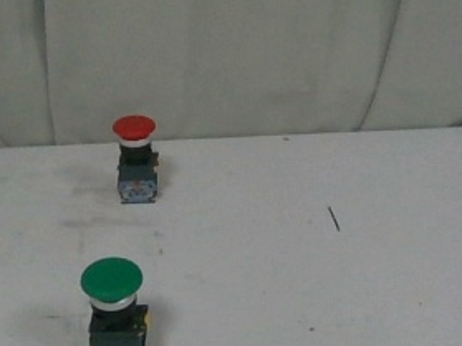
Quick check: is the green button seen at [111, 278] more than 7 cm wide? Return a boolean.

false

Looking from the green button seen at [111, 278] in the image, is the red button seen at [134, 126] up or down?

up

